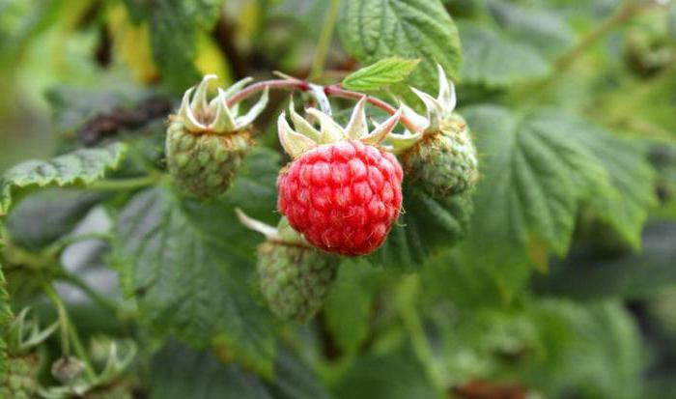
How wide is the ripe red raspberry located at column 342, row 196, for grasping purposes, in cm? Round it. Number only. 2
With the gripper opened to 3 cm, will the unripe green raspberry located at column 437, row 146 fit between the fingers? Yes.
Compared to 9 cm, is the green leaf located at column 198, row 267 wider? No.
